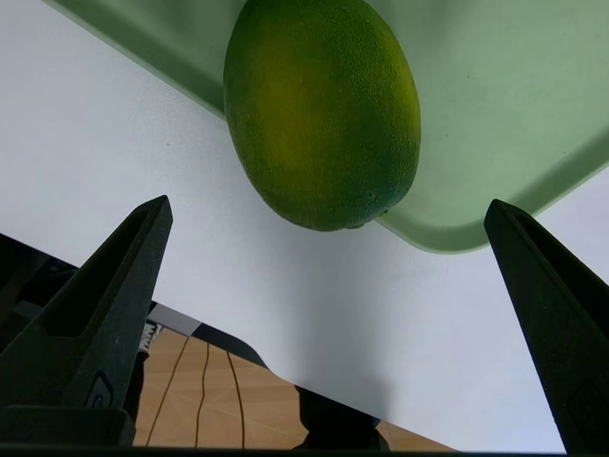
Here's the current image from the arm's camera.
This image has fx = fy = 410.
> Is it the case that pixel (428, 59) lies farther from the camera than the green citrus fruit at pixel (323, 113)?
yep
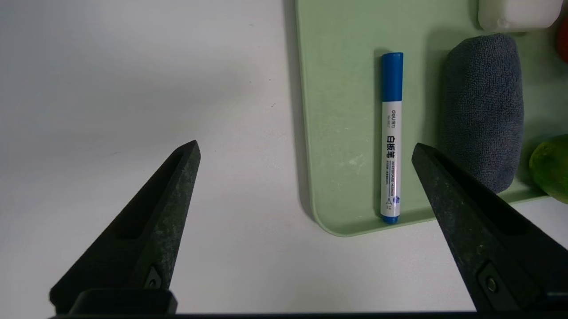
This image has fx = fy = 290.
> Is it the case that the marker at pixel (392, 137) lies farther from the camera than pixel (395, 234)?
nope
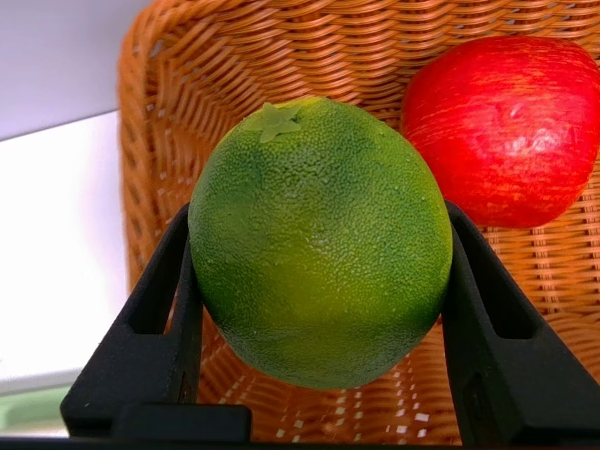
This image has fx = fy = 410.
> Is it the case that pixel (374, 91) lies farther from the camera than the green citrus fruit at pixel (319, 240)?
yep
